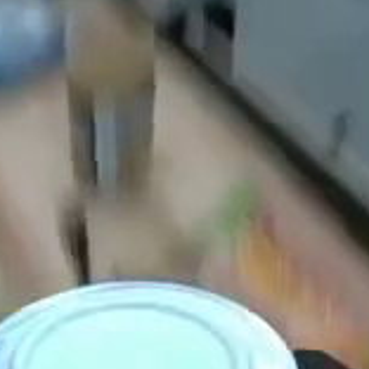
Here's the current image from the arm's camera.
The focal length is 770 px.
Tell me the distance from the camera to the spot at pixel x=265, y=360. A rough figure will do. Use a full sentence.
The distance from the camera to the spot at pixel x=265, y=360 is 10 cm.
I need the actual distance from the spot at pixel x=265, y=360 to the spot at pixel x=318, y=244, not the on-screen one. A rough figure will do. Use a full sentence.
A straight line from the spot at pixel x=265, y=360 to the spot at pixel x=318, y=244 would be 44 cm long.
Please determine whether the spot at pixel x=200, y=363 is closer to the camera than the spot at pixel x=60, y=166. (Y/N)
Y.
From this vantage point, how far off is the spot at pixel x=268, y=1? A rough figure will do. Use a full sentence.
The camera is separated from the spot at pixel x=268, y=1 by 244 cm.
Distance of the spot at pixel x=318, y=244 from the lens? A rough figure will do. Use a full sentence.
The camera sees the spot at pixel x=318, y=244 at a depth of 53 cm.
